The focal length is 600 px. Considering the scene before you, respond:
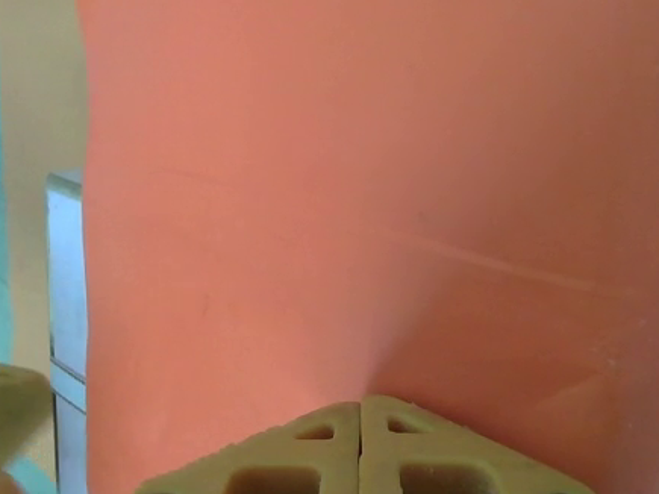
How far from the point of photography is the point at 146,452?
144 millimetres

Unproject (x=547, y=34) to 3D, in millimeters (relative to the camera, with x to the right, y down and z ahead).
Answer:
(31, -30, 81)

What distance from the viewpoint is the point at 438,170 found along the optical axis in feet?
0.294

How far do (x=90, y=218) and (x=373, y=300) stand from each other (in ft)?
0.259

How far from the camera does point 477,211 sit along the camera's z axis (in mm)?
87

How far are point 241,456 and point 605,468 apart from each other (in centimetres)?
5.2

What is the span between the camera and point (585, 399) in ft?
0.274

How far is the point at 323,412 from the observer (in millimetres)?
87

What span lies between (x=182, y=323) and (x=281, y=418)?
0.031 meters

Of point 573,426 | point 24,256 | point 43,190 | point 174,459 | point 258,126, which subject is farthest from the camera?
point 24,256

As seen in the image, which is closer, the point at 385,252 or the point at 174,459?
the point at 385,252

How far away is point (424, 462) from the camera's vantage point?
0.073 meters

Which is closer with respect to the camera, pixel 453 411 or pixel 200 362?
pixel 453 411

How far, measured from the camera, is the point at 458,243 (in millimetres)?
89

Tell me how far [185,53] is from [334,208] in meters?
0.046

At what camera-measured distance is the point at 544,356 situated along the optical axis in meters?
0.085

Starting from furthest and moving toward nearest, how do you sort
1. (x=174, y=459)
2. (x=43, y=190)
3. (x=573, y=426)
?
(x=43, y=190) > (x=174, y=459) > (x=573, y=426)

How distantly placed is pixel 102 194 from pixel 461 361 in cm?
9.0

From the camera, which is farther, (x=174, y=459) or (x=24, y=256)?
(x=24, y=256)

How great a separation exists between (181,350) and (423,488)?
70mm

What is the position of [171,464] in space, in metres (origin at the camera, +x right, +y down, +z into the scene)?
(-0.035, 0.048, 0.138)

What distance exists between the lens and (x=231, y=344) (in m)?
0.119

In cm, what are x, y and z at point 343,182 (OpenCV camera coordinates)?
(0.2, -1.1, 9.9)
